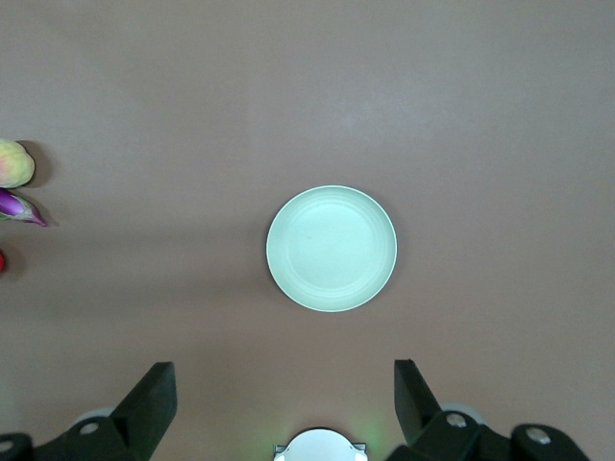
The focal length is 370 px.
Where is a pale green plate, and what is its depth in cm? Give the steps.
Pixel: (332, 244)
Opposite edges: (286, 294), (376, 203)
Span in the image = √((376 − 286)² + (294 − 203)²) = 128 px
Actual span ≈ 22.4 cm
Distance from the camera = focal length × actual span / span in the image = 370 × 22.4 / 128 = 64.8 cm
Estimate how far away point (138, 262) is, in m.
0.683
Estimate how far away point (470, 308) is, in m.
0.683
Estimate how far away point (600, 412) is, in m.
0.716
